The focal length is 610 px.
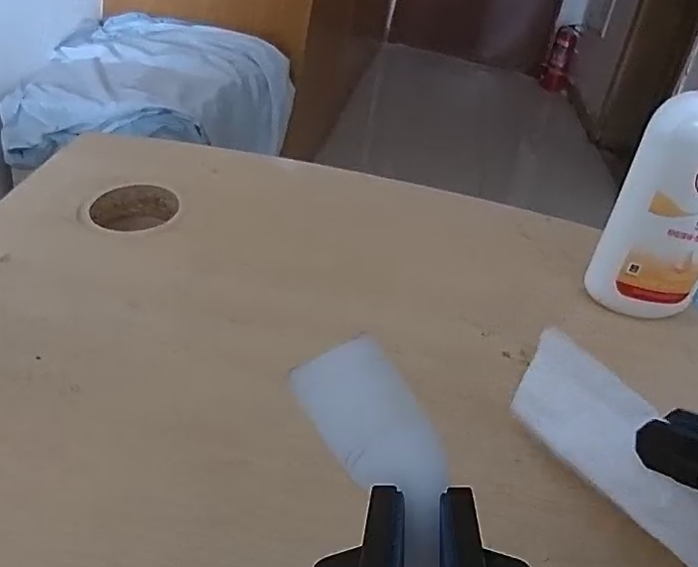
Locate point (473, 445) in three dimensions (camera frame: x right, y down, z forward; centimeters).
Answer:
(5.3, 6.9, 25.2)

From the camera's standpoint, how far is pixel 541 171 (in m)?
2.431

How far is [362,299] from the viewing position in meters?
0.326

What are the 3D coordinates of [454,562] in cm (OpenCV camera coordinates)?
(1.6, 4.5, 9.0)

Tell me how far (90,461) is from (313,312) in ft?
0.447

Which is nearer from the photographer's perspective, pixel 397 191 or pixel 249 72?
pixel 397 191

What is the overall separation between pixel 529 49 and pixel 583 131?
3.174 ft

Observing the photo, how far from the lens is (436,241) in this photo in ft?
1.257

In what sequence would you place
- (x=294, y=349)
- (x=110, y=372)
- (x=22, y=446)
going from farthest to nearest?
(x=294, y=349)
(x=110, y=372)
(x=22, y=446)

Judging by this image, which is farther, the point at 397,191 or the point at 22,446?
the point at 397,191

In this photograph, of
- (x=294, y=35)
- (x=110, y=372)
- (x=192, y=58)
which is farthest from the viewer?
(x=294, y=35)

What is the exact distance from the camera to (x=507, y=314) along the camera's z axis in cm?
33.3

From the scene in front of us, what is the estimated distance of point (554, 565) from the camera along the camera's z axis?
0.205 m

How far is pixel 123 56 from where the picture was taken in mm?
1302

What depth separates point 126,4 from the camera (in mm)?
1443

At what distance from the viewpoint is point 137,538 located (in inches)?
7.70

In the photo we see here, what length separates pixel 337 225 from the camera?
38.3 cm

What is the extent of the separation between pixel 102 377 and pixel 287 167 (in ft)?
0.762

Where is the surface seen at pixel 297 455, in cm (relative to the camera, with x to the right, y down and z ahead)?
(-2.1, 6.8, 23.7)

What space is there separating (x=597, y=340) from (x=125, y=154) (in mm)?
348

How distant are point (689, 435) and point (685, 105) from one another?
18.7 centimetres

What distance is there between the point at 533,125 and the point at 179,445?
296.7cm

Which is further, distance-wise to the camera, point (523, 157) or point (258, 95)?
point (523, 157)
